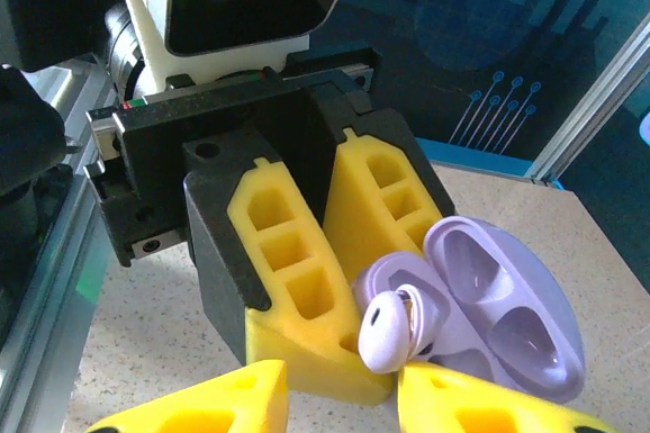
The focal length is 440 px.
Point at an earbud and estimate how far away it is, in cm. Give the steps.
Location: (400, 325)
Opposite edges: (360, 355), (429, 298)
Size in pixels = √((429 - 360)² + (355 - 298)²) = 89 px
Real size ≈ 1.8 cm
Distance from the camera = focal length × real size / size in pixels = 440 × 1.8 / 89 = 8.9 cm
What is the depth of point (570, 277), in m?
0.599
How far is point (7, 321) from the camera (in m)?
0.324
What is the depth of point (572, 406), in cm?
44.4
